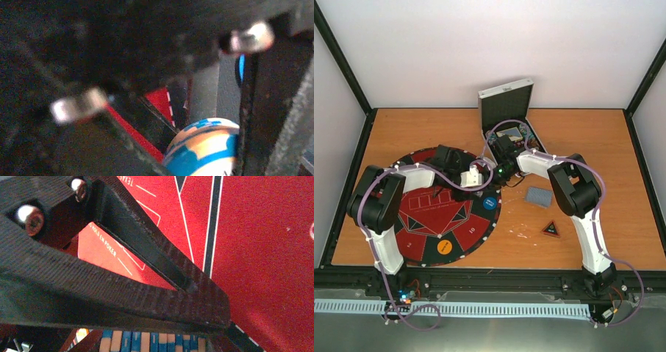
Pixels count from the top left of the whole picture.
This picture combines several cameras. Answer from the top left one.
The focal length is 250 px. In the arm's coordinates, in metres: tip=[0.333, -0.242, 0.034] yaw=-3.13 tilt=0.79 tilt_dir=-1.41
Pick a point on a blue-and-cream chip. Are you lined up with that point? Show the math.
Blue-and-cream chip: pixel (206, 155)
Spot straight below the gripper: (197, 154)
Gap right in the picture ≈ 0.007 m
Gap up in the picture ≈ 0.000 m
Picture right, in the arm's axes = (cos(yaw), sin(yaw)) = (cos(-3.13), sin(-3.13)) = (-1.000, -0.012)
Picture up, in the arm's axes = (-sin(yaw), cos(yaw)) = (0.012, -1.000)
Move = gap right · picture right + gap up · picture up = 0.007 · (-1.000, -0.012) + 0.000 · (0.012, -1.000) = (-0.007, 0.000) m
Target = tip + move = (0.333, -0.242) + (-0.007, 0.000) = (0.326, -0.242) m
Length of the move = √((-0.007)² + 0.000²) = 0.007 m
Lined up (within 0.02 m)? 0.007 < 0.02, so yes
